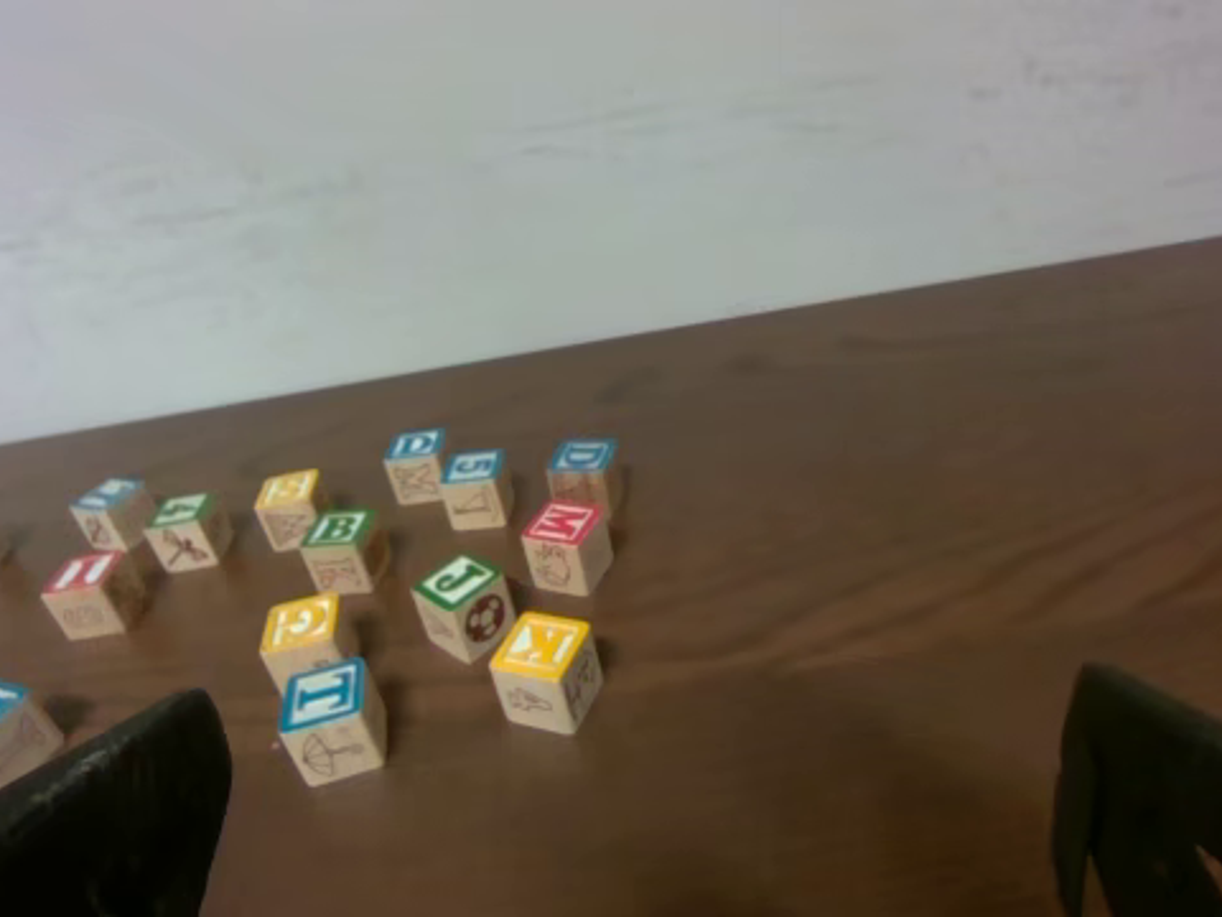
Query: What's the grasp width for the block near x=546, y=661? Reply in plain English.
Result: The physical width of the block near x=546, y=661 comes out to 0.043 m.
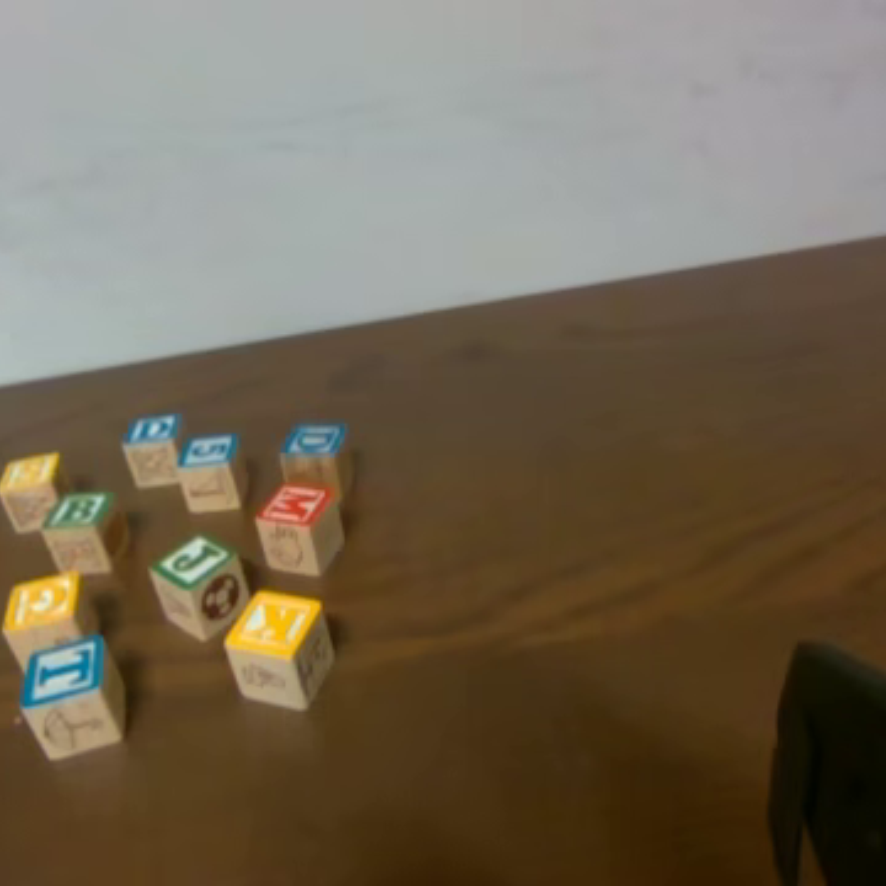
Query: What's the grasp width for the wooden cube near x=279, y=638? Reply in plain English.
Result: The physical width of the wooden cube near x=279, y=638 comes out to 0.043 m.
